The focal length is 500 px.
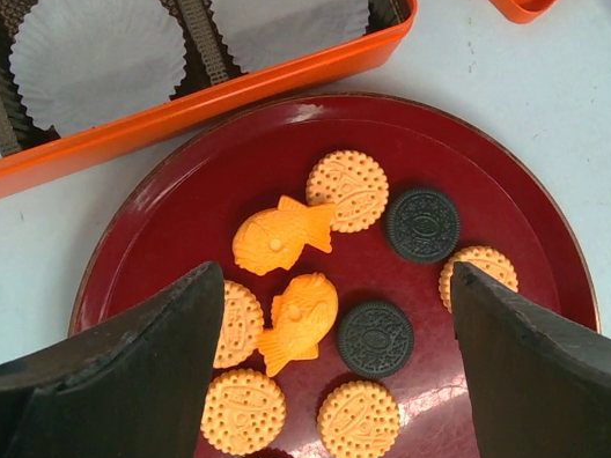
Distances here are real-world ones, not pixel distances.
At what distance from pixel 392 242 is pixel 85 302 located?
0.171m

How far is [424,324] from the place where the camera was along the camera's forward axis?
0.302 m

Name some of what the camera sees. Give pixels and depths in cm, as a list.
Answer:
- cookies (347, 190): 28.8 cm
- plate (196, 200): 28.9 cm

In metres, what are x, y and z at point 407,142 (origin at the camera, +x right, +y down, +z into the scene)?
(0.063, -0.053, 0.299)

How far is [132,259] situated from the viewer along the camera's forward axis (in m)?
0.286

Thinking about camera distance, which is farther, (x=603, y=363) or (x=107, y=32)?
(x=107, y=32)

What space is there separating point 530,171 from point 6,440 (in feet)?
0.938

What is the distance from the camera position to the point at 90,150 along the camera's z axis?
25.3cm

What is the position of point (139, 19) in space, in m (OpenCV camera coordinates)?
(-0.091, -0.115, 0.276)

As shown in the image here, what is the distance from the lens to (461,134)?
28.9 cm

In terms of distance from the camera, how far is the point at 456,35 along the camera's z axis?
0.306 metres

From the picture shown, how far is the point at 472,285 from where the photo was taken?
0.123 metres

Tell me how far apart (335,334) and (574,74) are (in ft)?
0.756

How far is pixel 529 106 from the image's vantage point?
1.019ft

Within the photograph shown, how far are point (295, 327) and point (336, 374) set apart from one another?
41 mm

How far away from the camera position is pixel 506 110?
30.9cm

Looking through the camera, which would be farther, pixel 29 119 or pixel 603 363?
pixel 29 119

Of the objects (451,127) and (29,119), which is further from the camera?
(451,127)
